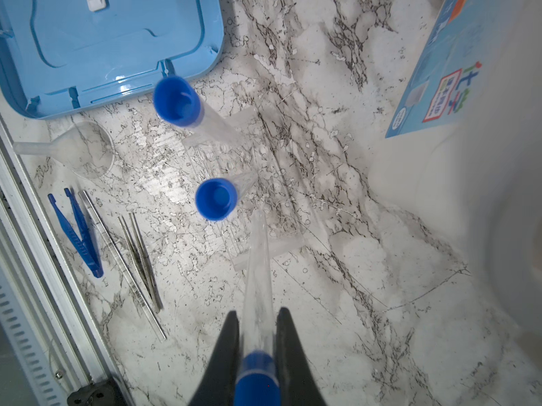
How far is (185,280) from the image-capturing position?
0.269 meters

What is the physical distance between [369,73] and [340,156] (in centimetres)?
7.9

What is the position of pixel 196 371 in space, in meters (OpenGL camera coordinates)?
(-0.097, -0.203, -0.292)

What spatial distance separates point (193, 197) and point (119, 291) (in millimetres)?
151

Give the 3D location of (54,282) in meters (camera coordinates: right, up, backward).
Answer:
(-0.276, -0.095, -0.270)

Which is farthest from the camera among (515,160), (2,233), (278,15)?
(2,233)

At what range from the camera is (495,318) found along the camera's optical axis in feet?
0.907

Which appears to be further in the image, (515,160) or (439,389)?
(439,389)

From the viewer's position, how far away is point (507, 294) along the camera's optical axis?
0.083 metres

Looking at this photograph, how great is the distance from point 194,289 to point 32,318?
8.76 inches

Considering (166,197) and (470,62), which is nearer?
(470,62)

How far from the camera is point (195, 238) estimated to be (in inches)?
10.21

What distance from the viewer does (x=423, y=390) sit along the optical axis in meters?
0.294

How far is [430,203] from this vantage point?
128 mm

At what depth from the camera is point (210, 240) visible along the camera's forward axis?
0.260 metres

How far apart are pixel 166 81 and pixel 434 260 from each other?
300mm

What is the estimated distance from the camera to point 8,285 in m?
0.268

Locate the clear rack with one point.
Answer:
(283, 246)
